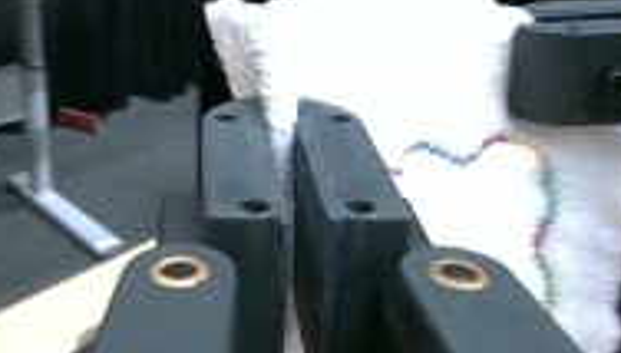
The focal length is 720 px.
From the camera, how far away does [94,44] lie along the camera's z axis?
7.550ft

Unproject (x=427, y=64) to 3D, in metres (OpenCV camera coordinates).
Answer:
(0.026, -0.025, 0.164)

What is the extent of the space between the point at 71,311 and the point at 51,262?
1177 millimetres

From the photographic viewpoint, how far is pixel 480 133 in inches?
6.89

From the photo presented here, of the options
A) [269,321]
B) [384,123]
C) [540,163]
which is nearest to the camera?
[269,321]

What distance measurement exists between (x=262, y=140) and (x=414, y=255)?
30mm

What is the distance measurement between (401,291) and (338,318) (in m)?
0.01

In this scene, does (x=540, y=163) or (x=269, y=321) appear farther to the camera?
(x=540, y=163)

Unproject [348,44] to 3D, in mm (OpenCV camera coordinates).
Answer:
(7, -26, 142)

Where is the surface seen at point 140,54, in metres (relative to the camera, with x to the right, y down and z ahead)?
(-0.609, -0.437, 2.491)

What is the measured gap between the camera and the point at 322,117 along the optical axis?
10.5 centimetres

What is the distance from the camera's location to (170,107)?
2591 mm

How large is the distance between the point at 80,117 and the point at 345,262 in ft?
7.76

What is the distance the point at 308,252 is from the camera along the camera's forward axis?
0.295 feet

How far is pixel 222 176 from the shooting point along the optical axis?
88 millimetres

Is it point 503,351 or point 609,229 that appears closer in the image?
point 503,351

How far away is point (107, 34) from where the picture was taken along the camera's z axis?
2329mm

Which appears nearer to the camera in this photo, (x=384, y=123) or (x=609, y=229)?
(x=384, y=123)

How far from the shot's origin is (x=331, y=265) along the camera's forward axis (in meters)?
0.08

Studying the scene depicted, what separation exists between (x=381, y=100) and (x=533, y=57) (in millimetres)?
42

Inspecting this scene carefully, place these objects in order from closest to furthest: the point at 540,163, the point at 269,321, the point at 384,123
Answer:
the point at 269,321 → the point at 384,123 → the point at 540,163

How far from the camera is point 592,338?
7.94 inches

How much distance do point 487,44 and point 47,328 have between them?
1.497 ft
